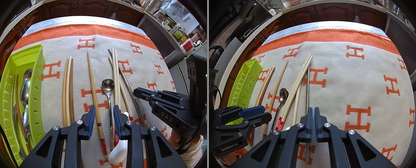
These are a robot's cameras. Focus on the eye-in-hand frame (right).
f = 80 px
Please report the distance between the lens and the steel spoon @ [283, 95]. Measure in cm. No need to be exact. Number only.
15
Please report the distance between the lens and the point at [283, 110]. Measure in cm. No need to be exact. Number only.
14
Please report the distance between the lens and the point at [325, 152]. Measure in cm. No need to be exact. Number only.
10
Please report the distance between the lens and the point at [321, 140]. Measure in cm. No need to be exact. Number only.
7
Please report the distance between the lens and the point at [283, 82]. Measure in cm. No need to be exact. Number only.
17
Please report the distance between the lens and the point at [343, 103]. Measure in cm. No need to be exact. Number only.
12
